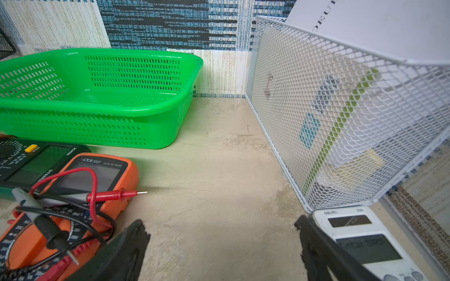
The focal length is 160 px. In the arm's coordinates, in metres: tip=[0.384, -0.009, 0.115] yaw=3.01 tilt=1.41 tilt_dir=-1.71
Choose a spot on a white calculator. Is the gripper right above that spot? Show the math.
White calculator: at (354, 226)
Where the gripper would land: below the image
Gap right in the image ≈ 0.153 m
Gap up in the image ≈ 0.046 m
Image right, in the arm's axes = (cos(yaw), sin(yaw)) = (cos(3.01), sin(3.01)) = (-0.991, 0.131)
Image up, in the arm's axes = (-sin(yaw), cos(yaw)) = (-0.131, -0.991)
Move = gap right × image right + gap up × image up = 0.153 × (-0.991, 0.131) + 0.046 × (-0.131, -0.991) = (-0.158, -0.026) m
Goal = tip + move = (0.384, -0.009) + (-0.158, -0.026) = (0.226, -0.035) m
Distance to move = √((-0.158)² + (-0.026)²) = 0.160 m
Lined up (within 0.02 m)? 0.160 ≥ 0.02, so no
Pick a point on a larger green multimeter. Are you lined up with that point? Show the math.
Larger green multimeter: at (46, 159)
Where the gripper would land: below the image
Gap right in the image ≈ -0.252 m
Gap up in the image ≈ 0.117 m
Image right, in the arm's axes = (cos(yaw), sin(yaw)) = (cos(3.01), sin(3.01)) = (-0.991, 0.131)
Image up, in the arm's axes = (-sin(yaw), cos(yaw)) = (-0.131, -0.991)
Move = gap right × image right + gap up × image up = -0.252 × (-0.991, 0.131) + 0.117 × (-0.131, -0.991) = (0.234, -0.149) m
Goal = tip + move = (0.384, -0.009) + (0.234, -0.149) = (0.618, -0.158) m
Distance to move = √(0.234² + (-0.149)²) = 0.277 m
Lined up (within 0.02 m)? 0.277 ≥ 0.02, so no
